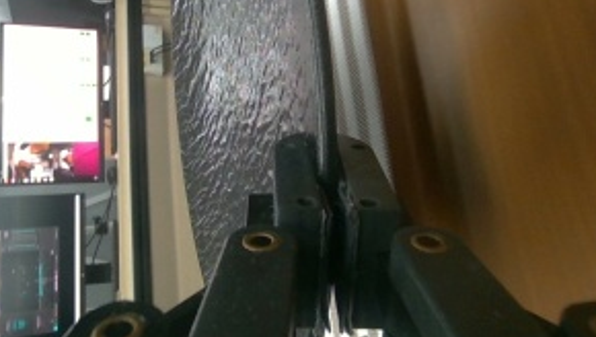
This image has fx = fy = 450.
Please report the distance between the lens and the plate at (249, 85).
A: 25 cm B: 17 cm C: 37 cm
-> B: 17 cm
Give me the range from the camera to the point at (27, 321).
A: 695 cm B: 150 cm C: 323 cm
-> B: 150 cm
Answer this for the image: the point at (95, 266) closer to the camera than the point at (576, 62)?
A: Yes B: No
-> B: No
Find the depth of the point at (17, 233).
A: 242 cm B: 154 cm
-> B: 154 cm
